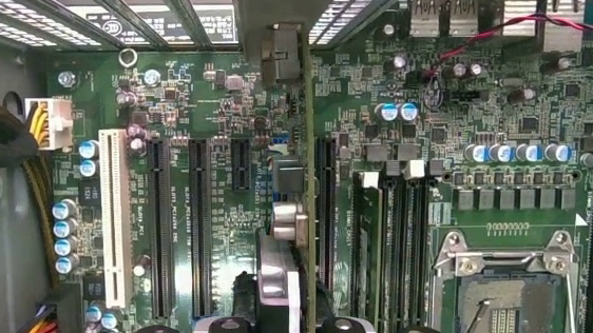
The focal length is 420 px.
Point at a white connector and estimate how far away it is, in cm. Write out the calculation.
Position in the image: (57, 123)
Edge pixels: (49, 98), (49, 150)
Apparent span = 150 - 98 = 52 px
Physical span: about 2.3 cm
Depth = focal length * physical span / apparent span = 420 * 2.3 / 52 = 18.6 cm
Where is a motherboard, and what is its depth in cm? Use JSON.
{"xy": [453, 181], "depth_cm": 20.7}
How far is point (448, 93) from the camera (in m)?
0.189
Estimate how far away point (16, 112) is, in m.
0.192
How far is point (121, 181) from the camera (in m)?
0.196
